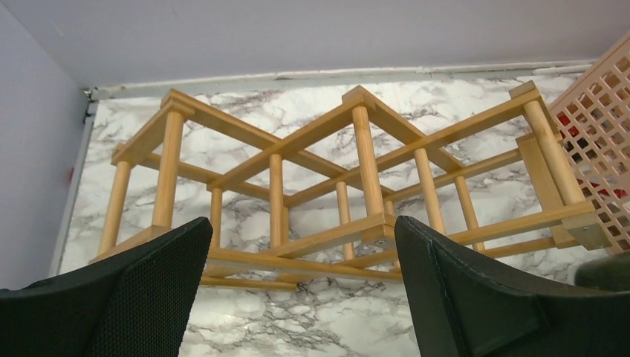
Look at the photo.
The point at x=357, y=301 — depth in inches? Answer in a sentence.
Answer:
That's 16.6 inches.
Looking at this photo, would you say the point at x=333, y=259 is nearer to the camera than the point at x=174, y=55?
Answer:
Yep
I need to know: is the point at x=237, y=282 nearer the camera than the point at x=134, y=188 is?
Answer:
Yep
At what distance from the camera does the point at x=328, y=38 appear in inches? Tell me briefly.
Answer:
Roughly 21.1 inches from the viewpoint.
